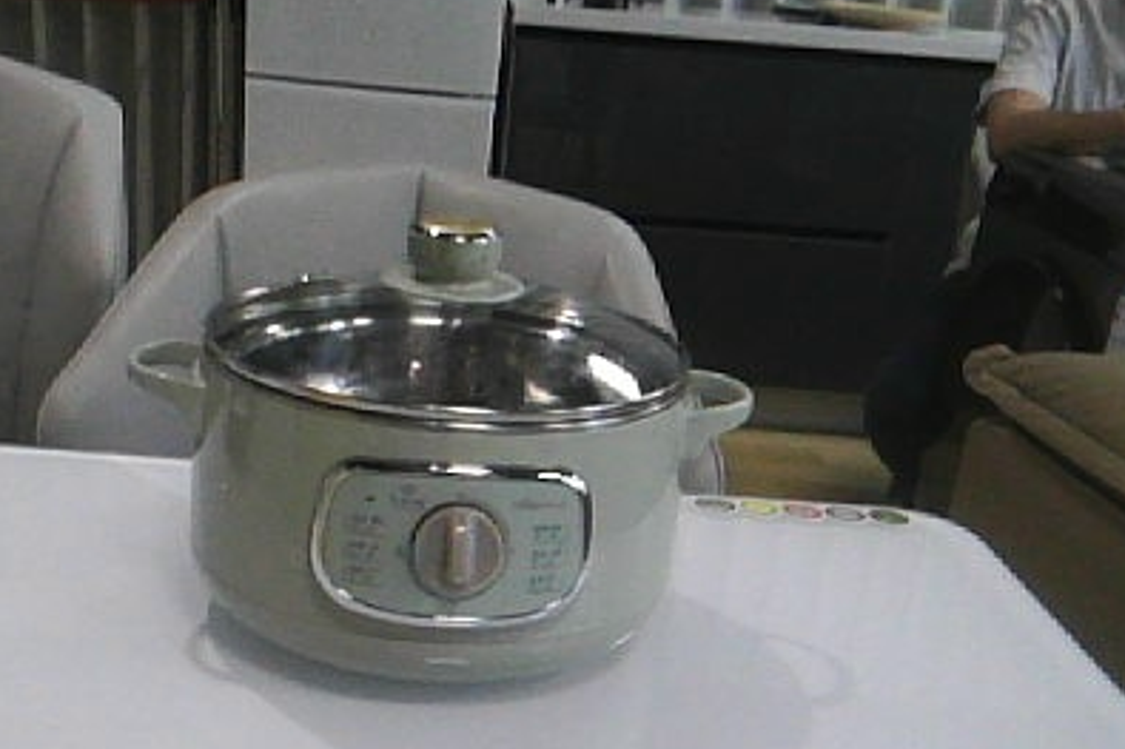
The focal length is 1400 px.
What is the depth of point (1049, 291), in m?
2.035
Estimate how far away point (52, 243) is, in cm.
146.1
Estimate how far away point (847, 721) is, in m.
0.665
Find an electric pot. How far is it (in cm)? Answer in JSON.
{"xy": [434, 482], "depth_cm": 59.0}
